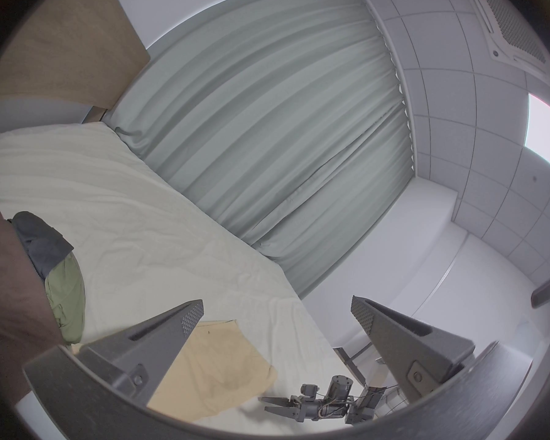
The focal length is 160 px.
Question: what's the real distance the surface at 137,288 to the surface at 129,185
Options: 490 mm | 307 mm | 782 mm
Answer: 490 mm

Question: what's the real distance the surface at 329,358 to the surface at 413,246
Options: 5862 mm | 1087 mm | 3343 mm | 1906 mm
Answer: 1906 mm

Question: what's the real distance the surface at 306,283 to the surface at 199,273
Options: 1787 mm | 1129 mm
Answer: 1787 mm

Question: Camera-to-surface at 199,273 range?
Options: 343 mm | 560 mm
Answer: 560 mm

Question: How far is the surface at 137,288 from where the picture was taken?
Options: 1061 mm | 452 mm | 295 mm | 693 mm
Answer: 295 mm

